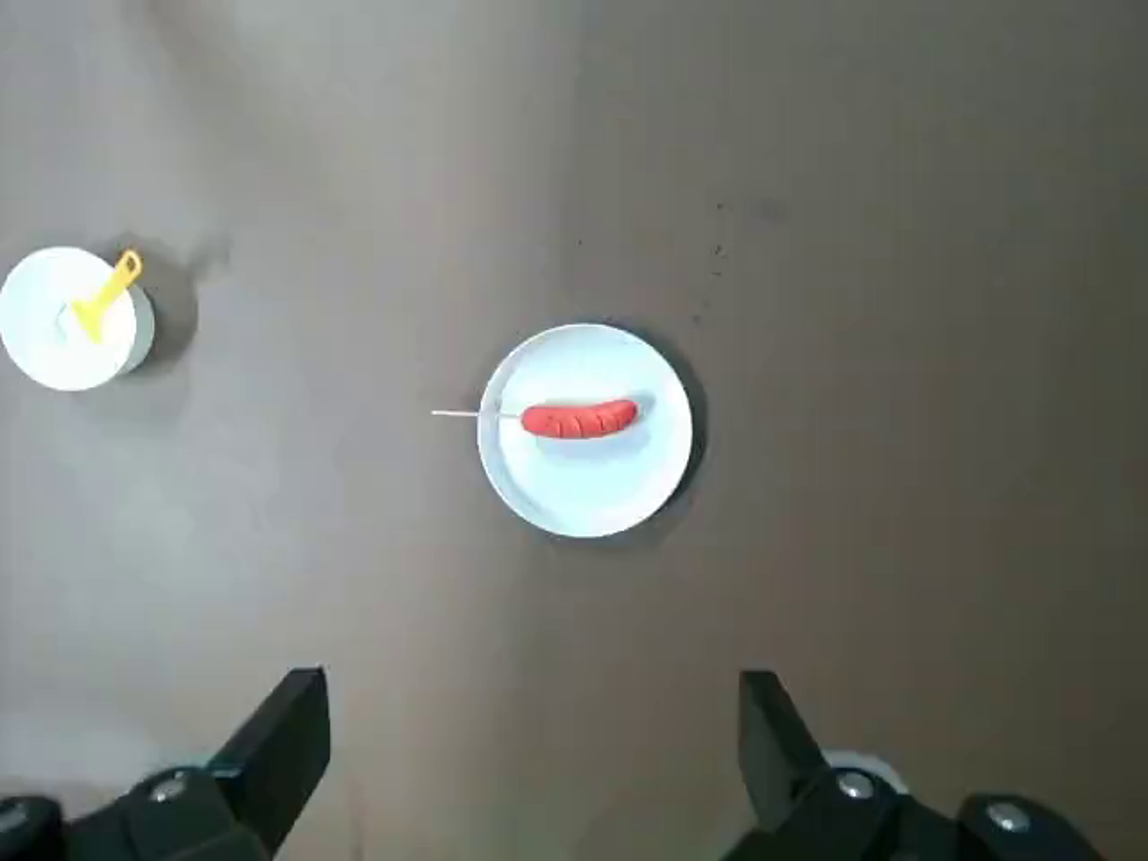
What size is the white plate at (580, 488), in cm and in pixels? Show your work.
Physical size: about 18.5 cm
Opposite edges: (478, 431), (691, 431)
Size in pixels = 691 - 478 = 213 px
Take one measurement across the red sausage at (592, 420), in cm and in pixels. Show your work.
Physical size: about 9.5 cm
Opposite edges: (522, 425), (635, 417)
Size in pixels = sqrt((635 - 522)^2 + (425 - 417)^2) = 113 px
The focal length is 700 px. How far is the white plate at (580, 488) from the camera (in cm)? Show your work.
Depth = focal length * physical size / size in pixels = 700 * 18.5 / 213 = 60.8 cm
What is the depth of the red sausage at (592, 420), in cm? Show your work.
Depth = focal length * physical size / size in pixels = 700 * 9.5 / 113 = 58.8 cm
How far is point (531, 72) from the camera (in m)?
0.586
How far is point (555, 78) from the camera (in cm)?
58.6
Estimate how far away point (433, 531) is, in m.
0.630
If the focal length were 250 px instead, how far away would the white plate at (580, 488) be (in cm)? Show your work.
Depth = focal length * physical size / size in pixels = 250 * 18.5 / 213 = 21.7 cm
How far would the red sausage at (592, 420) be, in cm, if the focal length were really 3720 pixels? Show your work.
Depth = focal length * physical size / size in pixels = 3720 * 9.5 / 113 = 312.7 cm
